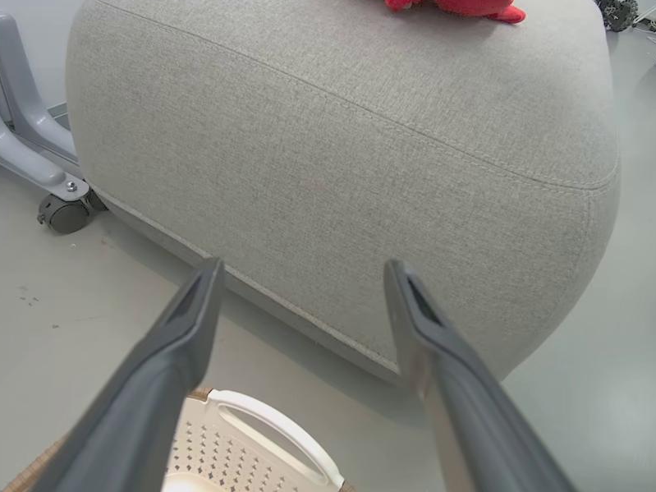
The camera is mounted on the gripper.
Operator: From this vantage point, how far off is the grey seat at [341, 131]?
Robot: The distance between the lens and the grey seat at [341, 131] is 31 cm.
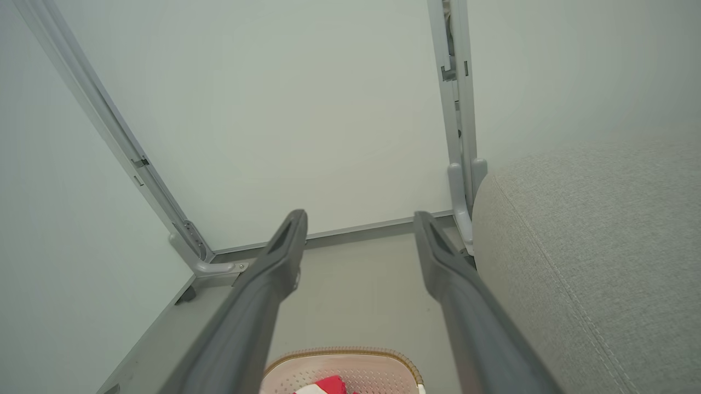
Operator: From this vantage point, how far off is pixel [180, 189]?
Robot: The distance between the lens and pixel [180, 189] is 95 cm.
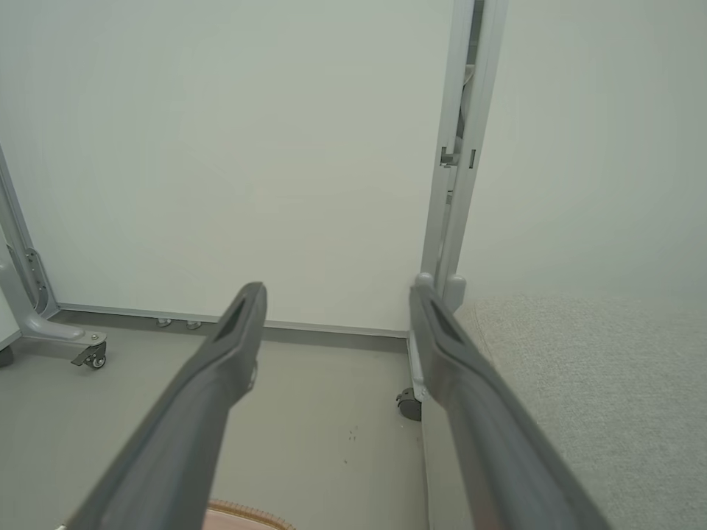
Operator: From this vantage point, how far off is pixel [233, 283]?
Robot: The distance between the lens and pixel [233, 283] is 84 cm.
